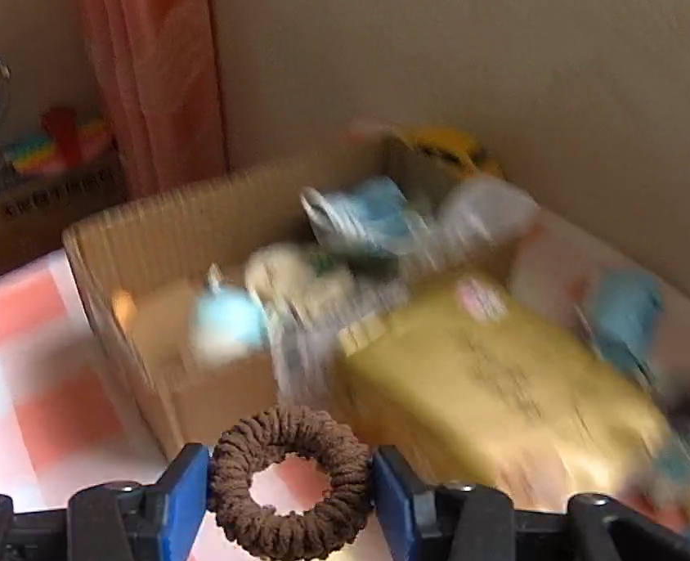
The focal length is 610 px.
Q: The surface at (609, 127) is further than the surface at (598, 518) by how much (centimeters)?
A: roughly 32.1 cm
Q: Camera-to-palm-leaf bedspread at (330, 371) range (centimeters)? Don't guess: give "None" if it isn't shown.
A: None
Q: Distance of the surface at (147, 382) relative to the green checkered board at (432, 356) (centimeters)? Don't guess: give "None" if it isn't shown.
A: None
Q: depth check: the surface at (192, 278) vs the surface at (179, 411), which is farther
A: the surface at (192, 278)
